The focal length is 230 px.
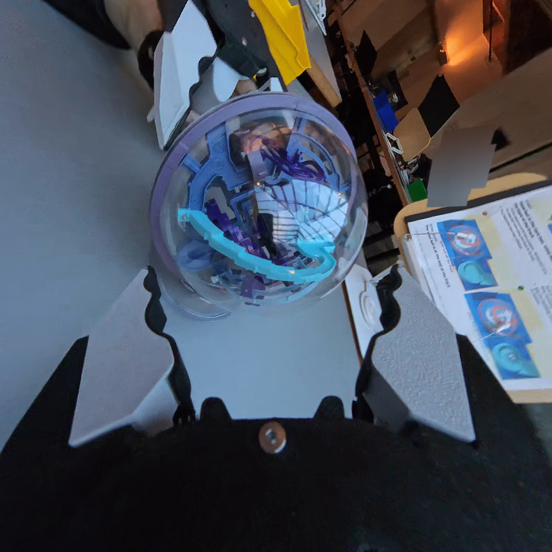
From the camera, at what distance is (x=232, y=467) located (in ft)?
0.150

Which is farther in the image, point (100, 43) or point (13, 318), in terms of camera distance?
point (100, 43)

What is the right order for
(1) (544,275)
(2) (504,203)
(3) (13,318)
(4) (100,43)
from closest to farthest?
(3) (13,318) → (4) (100,43) → (1) (544,275) → (2) (504,203)

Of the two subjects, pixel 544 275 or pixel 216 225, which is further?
pixel 544 275

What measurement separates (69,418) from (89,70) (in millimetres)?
308

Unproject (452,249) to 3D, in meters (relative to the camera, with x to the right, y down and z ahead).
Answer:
(0.297, -0.044, 0.390)

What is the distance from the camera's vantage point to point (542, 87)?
11.236 ft

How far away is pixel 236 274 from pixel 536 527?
137 millimetres

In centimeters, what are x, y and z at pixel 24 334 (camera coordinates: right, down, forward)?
(-15.3, 3.6, 14.1)

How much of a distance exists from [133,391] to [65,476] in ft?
0.062

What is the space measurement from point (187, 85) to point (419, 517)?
0.196m

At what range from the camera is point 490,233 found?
0.376 metres

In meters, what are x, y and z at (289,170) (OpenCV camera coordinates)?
(0.008, -0.062, 0.137)

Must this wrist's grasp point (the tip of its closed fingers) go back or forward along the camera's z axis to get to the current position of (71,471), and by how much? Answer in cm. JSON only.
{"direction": "back", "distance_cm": 10.5}

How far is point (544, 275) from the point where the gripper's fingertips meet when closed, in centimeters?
43.2

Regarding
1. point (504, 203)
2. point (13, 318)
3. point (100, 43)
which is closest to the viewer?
point (13, 318)

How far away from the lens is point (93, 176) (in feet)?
0.643

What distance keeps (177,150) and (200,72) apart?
0.078m

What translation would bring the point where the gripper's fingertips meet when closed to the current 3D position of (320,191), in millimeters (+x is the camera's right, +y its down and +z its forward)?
(29, -39, -11)

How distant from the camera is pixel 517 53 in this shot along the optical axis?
480.6cm

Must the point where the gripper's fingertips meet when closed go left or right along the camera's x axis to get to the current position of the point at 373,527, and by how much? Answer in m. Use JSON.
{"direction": "right", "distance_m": 0.018}

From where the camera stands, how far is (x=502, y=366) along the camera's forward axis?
12.87 inches

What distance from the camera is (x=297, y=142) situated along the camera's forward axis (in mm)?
139

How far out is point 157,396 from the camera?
0.207 feet

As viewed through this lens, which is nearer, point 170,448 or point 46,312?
point 170,448

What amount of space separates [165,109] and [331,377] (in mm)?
367

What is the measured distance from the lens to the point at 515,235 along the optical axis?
36.2 cm
